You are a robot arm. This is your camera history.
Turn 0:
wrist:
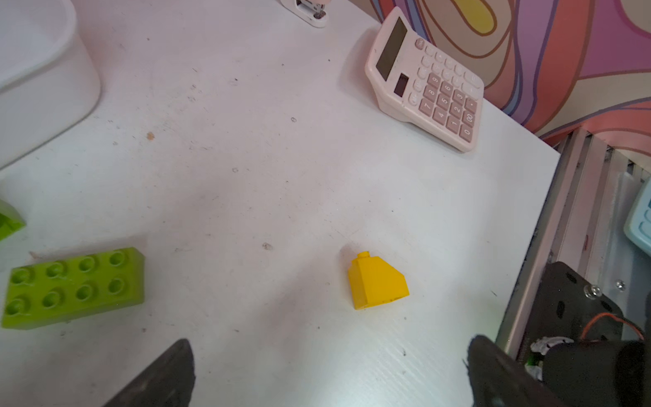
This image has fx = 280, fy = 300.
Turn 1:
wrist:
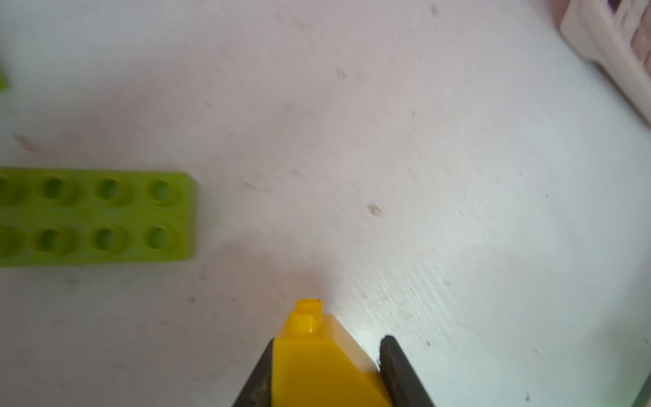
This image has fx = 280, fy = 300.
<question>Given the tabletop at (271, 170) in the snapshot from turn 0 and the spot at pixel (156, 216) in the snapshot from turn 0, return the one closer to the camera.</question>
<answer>The spot at pixel (156, 216) in the snapshot from turn 0.</answer>
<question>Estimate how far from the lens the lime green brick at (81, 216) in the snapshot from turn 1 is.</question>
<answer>4 in.</answer>
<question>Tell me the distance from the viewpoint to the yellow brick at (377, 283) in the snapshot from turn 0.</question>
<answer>8 in.</answer>
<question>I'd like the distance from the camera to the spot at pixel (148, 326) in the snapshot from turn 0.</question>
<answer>7 in.</answer>
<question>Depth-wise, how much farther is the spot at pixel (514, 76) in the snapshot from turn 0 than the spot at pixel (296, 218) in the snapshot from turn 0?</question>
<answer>6 in.</answer>
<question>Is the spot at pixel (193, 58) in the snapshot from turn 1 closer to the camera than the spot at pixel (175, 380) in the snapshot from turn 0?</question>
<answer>No.</answer>
